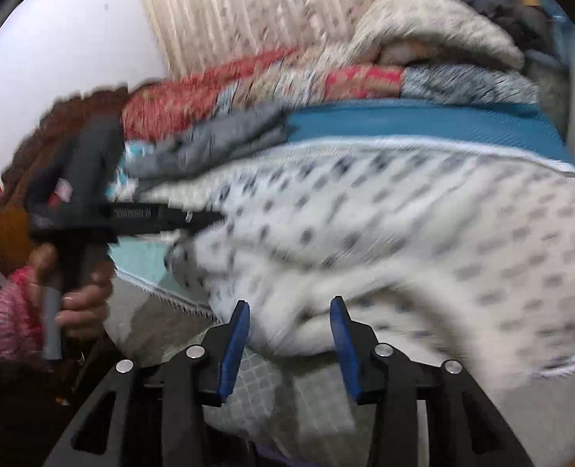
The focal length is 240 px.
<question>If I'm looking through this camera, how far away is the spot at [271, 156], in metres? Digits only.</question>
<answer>0.496</answer>
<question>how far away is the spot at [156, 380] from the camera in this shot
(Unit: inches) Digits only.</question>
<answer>2.4</answer>
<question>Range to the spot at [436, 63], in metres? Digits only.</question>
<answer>0.502</answer>
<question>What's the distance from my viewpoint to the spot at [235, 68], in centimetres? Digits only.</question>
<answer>106.3</answer>
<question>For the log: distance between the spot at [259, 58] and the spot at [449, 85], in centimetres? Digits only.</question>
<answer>100.1</answer>
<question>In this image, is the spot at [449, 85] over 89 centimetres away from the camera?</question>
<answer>No.</answer>
